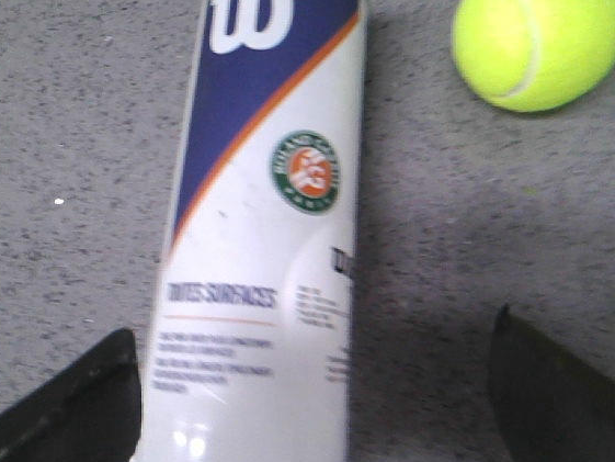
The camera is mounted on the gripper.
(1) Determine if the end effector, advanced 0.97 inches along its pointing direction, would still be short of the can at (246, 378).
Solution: yes
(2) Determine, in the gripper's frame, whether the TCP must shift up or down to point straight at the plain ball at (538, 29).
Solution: up
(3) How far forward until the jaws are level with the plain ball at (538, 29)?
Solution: 0.119 meters
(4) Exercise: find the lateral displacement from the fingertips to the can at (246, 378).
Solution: left: 0.021 meters
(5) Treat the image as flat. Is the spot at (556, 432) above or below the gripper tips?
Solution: below
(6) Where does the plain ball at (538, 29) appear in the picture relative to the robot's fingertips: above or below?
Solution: above
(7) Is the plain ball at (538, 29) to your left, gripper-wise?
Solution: no
